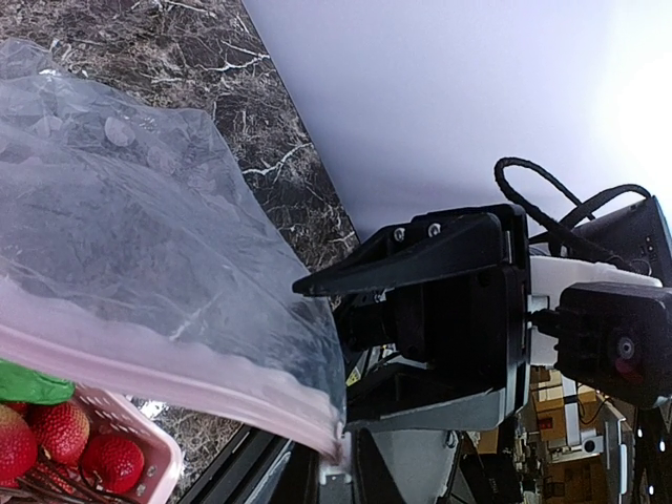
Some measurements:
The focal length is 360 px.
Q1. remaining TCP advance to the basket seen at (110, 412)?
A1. 6.0 centimetres

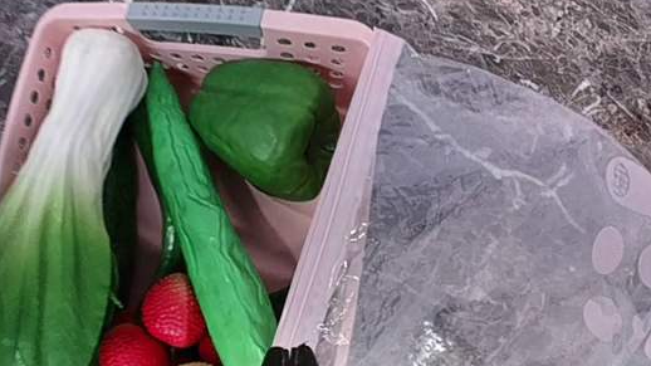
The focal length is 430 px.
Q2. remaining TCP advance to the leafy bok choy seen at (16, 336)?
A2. 4.0 centimetres

